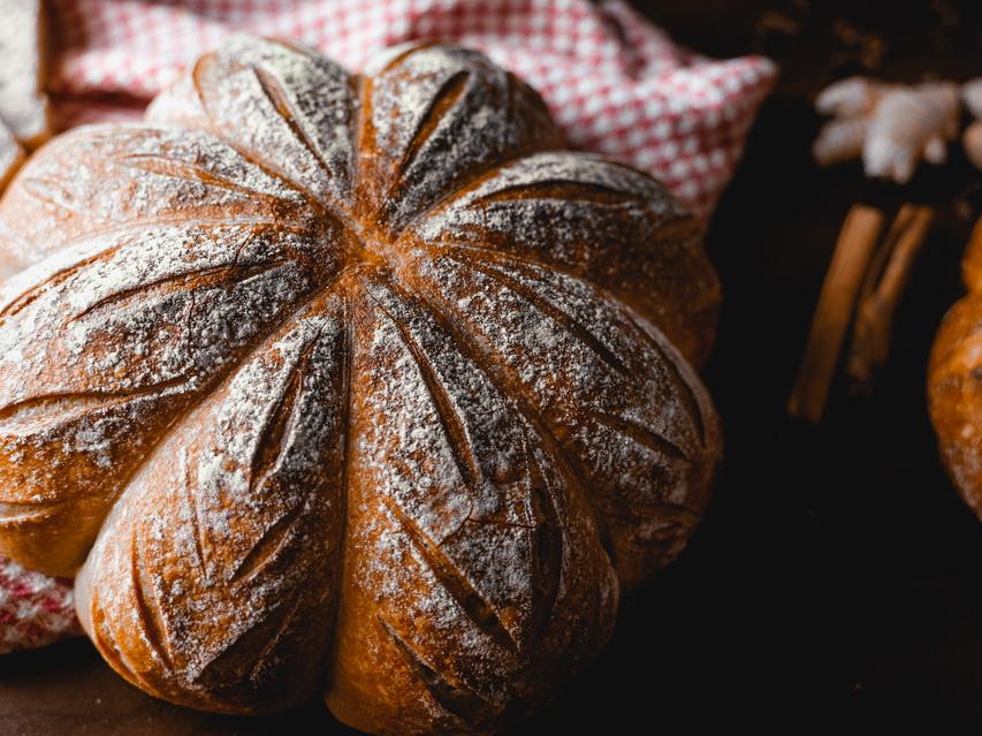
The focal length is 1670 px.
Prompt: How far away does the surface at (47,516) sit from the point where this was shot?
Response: 459 mm.

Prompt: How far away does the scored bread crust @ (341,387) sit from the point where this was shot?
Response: 454 mm.

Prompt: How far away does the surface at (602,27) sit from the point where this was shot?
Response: 611 mm.

